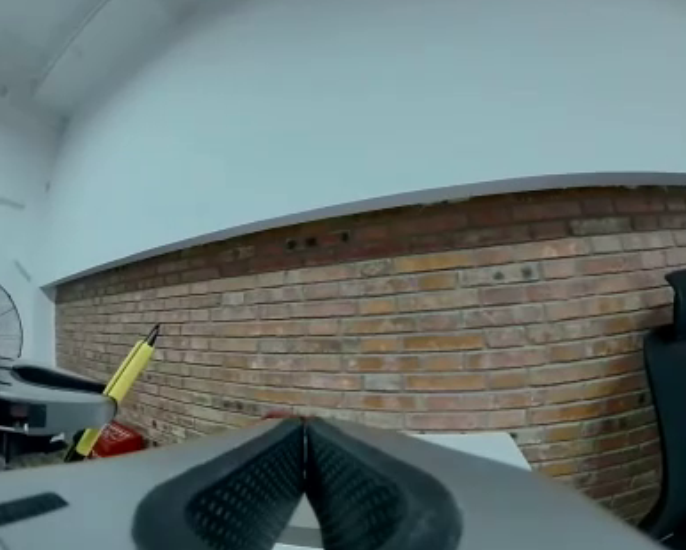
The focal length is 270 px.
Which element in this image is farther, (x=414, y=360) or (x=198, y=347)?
(x=198, y=347)

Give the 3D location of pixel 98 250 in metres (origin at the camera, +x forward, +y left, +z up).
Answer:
(1.057, 1.249, 0.131)

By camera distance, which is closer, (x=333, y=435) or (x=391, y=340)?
(x=333, y=435)

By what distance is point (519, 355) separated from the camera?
667 mm

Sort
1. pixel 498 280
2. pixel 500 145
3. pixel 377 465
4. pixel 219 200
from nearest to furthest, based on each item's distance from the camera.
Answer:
pixel 377 465 → pixel 500 145 → pixel 498 280 → pixel 219 200

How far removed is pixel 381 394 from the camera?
759 mm

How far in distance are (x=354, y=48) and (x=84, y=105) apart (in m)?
2.422

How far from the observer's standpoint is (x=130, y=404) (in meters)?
1.064

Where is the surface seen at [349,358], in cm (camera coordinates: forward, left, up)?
(80.0, -2.1, -25.4)

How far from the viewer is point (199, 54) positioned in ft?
3.280

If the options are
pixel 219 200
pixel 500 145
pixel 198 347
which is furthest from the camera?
pixel 198 347

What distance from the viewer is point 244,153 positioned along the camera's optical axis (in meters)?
0.829

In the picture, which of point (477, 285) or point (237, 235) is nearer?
point (477, 285)

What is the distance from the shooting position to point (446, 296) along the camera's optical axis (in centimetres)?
74.7

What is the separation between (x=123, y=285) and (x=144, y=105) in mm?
999

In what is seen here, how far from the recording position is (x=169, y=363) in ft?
3.302

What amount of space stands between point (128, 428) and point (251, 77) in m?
1.791

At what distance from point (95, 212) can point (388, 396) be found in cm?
169.8

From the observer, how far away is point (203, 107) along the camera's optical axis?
3.032ft

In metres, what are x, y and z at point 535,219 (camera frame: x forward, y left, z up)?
(0.696, -0.560, 0.157)

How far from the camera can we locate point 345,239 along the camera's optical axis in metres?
0.851

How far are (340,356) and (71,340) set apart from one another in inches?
78.22

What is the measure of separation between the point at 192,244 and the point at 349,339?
687mm
